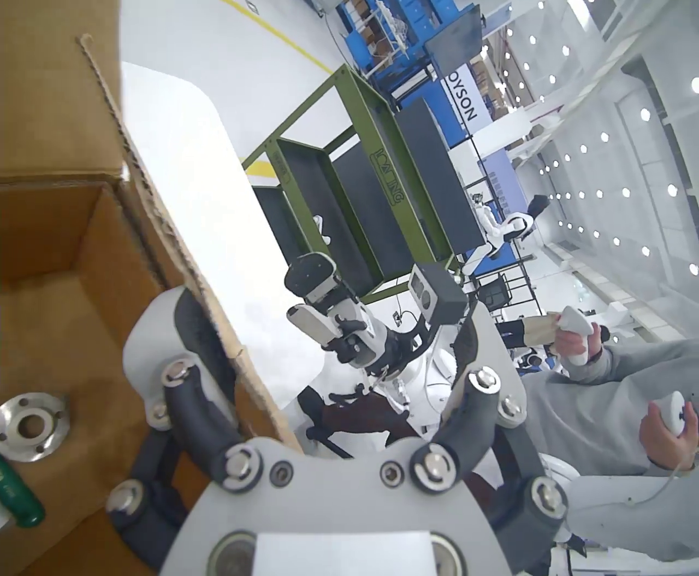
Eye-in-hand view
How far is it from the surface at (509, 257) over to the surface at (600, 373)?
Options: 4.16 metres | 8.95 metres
4.16 metres
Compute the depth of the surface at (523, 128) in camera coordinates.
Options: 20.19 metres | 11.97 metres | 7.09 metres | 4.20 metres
4.20 metres
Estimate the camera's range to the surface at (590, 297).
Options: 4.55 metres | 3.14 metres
4.55 metres
